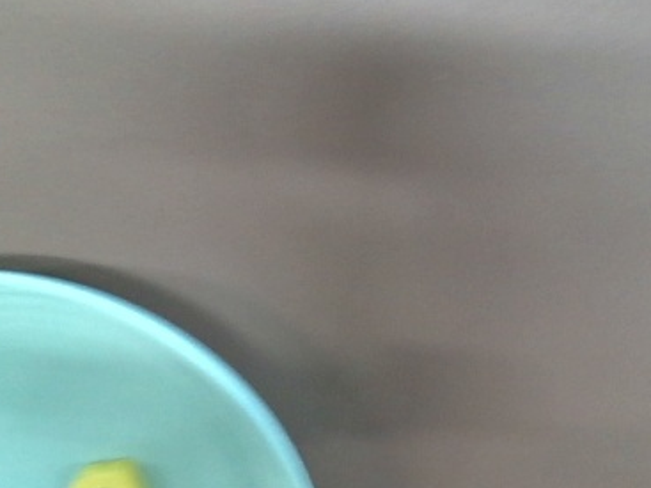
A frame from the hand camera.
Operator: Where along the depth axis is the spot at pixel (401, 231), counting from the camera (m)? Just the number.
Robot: 0.208
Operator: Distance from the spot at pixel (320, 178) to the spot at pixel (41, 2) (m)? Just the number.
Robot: 0.090
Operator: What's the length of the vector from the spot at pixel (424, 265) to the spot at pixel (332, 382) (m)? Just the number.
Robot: 0.051
